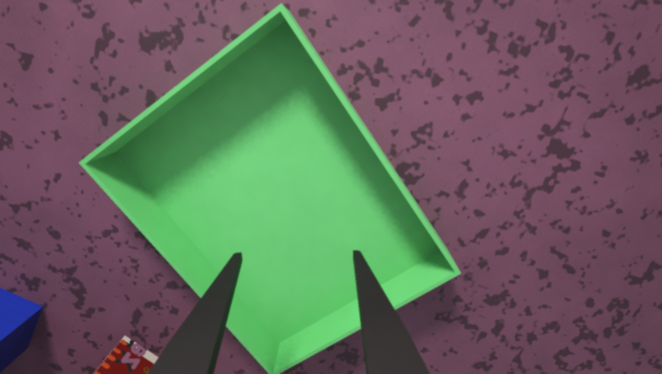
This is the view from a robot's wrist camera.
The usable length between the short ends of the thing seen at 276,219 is 13.7 centimeters.
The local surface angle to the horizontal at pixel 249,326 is 90°.
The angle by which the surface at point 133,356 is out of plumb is 0°.
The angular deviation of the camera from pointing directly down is 18°.
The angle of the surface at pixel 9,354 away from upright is 0°.
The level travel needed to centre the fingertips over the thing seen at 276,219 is 1.3 centimeters.
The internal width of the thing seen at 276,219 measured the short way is 10.8 centimeters.
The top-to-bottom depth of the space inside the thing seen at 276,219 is 2.3 centimeters.
